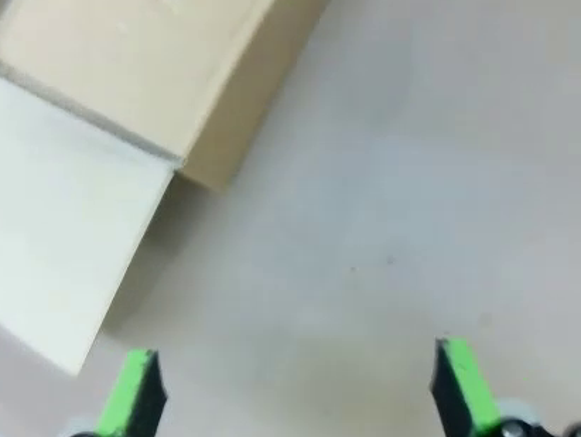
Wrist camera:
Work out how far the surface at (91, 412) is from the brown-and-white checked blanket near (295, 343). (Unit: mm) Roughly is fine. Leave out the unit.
No brown-and-white checked blanket in view

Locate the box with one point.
(163, 17)

